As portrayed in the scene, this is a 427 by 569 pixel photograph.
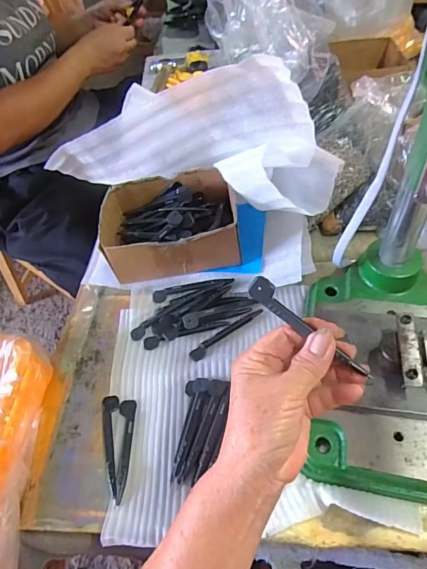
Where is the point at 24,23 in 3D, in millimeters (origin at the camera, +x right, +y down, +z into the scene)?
(-320, -441, 701)

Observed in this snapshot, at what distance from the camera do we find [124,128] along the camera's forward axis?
19.74 inches

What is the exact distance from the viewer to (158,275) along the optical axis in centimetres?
51.8

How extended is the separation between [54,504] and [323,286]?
34.6cm

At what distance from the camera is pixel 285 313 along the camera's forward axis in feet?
0.951

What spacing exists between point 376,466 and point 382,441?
0.069 ft

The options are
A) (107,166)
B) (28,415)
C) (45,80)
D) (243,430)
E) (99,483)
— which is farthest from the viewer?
(45,80)

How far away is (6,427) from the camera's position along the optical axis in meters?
0.395

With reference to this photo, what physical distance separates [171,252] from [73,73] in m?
0.450

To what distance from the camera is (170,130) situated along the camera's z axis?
506 millimetres

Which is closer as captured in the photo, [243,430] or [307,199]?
[243,430]

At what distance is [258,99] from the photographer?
452mm

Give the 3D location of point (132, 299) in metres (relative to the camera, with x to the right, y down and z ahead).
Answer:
(-0.097, 0.018, 0.499)

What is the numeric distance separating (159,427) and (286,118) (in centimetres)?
35.6

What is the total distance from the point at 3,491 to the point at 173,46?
860 mm

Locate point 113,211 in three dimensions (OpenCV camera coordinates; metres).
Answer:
(-0.130, -0.094, 0.537)

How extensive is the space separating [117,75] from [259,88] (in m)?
1.007

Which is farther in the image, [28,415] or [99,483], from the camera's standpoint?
[28,415]

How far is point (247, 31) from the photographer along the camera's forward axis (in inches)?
23.40

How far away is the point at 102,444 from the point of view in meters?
0.406

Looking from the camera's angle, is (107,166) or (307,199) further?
(107,166)

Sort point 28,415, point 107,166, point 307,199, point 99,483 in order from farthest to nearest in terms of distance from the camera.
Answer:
point 107,166 → point 307,199 → point 28,415 → point 99,483

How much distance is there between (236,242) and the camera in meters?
0.478
